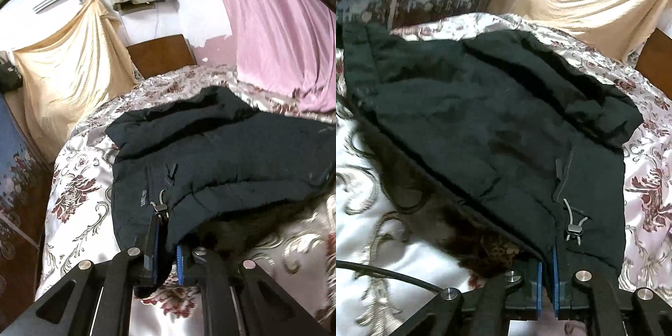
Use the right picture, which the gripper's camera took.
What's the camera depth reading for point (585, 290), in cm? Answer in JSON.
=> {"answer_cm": 6.3}
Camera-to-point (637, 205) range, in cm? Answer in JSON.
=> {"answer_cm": 28.3}
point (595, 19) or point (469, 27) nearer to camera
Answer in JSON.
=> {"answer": "point (469, 27)"}
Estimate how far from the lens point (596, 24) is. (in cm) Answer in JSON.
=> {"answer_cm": 103.5}
